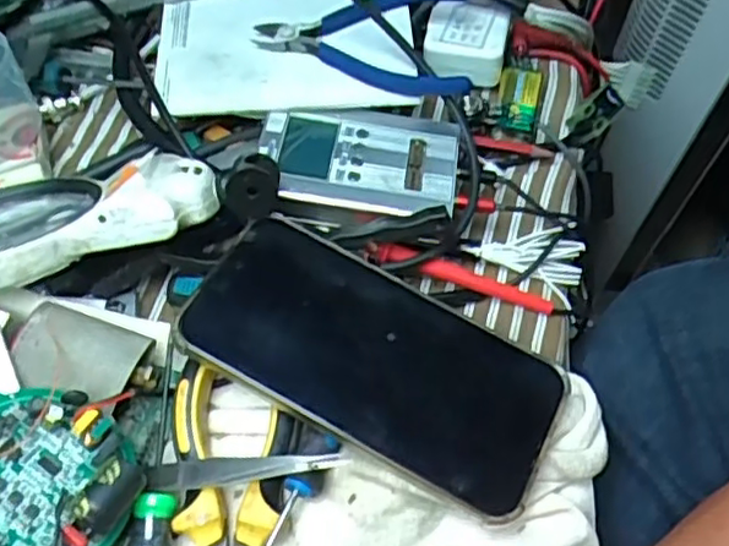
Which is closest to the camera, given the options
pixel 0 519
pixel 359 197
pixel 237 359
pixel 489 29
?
pixel 0 519

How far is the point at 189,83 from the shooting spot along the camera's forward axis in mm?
393

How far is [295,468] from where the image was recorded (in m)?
0.300

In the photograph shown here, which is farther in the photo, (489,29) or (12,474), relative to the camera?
(489,29)

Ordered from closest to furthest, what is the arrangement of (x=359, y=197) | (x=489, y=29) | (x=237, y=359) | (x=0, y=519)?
(x=0, y=519)
(x=237, y=359)
(x=359, y=197)
(x=489, y=29)

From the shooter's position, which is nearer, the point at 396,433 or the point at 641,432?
the point at 396,433

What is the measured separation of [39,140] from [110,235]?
0.361 feet

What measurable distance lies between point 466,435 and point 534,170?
0.603 feet

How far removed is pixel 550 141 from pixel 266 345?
0.720 ft

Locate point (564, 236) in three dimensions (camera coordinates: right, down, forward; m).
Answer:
(0.109, -0.020, 0.406)

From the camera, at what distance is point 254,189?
338 millimetres

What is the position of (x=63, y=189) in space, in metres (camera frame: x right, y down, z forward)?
(-0.151, -0.042, 0.374)

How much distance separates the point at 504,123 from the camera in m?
0.434

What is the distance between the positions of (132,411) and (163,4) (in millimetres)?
230

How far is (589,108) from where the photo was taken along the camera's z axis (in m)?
0.449

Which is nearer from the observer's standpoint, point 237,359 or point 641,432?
point 237,359

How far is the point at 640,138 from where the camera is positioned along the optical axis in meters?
0.743

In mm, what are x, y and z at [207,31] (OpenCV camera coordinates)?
(-85, -130, 403)

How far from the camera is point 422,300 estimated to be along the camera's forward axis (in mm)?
343

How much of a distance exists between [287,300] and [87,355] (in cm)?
8.7

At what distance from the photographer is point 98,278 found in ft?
1.190

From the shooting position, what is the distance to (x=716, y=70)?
678 millimetres

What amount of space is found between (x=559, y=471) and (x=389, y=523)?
3.07 inches
